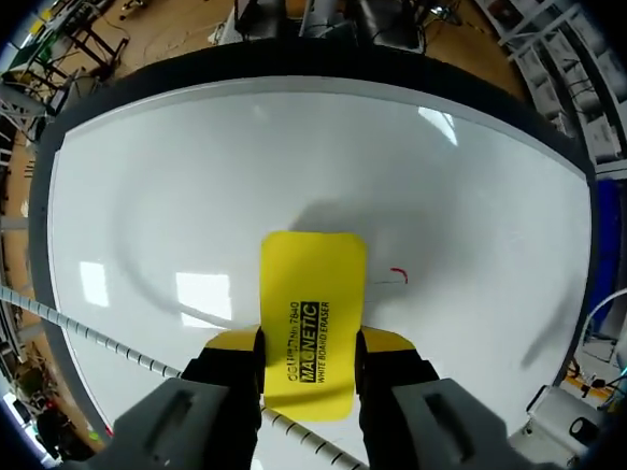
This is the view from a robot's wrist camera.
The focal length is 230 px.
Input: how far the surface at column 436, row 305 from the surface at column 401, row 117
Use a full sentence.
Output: Going straight from the surface at column 436, row 305 to the surface at column 401, row 117 covers 14.9 centimetres.
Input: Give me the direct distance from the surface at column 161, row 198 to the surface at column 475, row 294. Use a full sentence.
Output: A string stretched from the surface at column 161, row 198 to the surface at column 475, row 294 would measure 26.9 centimetres.
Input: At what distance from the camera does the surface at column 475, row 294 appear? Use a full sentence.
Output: Measured from the camera, the surface at column 475, row 294 is 15.7 centimetres away.
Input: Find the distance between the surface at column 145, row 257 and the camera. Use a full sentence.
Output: Along the camera's viewing axis, the surface at column 145, row 257 is 14.2 centimetres out.
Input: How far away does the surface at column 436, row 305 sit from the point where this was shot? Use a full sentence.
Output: In camera coordinates, the surface at column 436, row 305 has a depth of 15.5 centimetres.
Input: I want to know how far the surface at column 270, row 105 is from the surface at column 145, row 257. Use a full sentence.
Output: The surface at column 270, row 105 and the surface at column 145, row 257 are 15.0 centimetres apart.
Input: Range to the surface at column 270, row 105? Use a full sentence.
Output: The camera sees the surface at column 270, row 105 at a depth of 14.2 centimetres.
